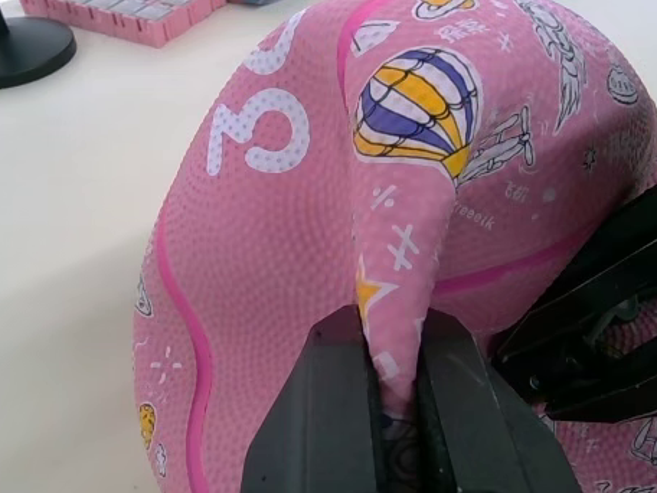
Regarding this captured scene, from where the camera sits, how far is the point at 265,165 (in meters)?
0.114

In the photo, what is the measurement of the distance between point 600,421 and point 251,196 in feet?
0.303

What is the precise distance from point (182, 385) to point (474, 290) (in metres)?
0.068

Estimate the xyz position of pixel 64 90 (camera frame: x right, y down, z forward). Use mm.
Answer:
(-179, -106, 389)

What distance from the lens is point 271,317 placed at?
11.5 centimetres

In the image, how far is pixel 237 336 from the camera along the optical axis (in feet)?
0.395

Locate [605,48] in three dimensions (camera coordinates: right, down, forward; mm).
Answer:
(60, -43, 125)

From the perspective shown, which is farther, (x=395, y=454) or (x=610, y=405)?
(x=610, y=405)

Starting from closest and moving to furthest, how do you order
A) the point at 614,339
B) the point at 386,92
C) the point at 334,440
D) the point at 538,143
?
the point at 334,440
the point at 386,92
the point at 538,143
the point at 614,339

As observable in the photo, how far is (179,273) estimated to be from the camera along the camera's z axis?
12.8 cm

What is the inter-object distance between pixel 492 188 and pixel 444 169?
29mm

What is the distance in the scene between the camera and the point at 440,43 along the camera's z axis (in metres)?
0.089

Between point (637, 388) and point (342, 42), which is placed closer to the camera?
point (342, 42)

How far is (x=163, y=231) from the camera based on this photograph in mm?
133

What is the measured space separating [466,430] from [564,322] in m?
0.078

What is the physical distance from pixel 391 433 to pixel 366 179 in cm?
3.4

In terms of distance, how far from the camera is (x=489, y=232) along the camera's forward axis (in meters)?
0.110

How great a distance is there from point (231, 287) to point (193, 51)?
0.350 meters

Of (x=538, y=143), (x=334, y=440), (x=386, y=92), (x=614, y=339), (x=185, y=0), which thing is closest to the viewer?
(x=334, y=440)

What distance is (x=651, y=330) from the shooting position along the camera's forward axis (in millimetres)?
135

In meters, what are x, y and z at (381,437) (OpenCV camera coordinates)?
(0.006, 0.022, 0.064)

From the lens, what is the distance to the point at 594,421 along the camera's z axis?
128 mm

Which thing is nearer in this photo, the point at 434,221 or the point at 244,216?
the point at 434,221
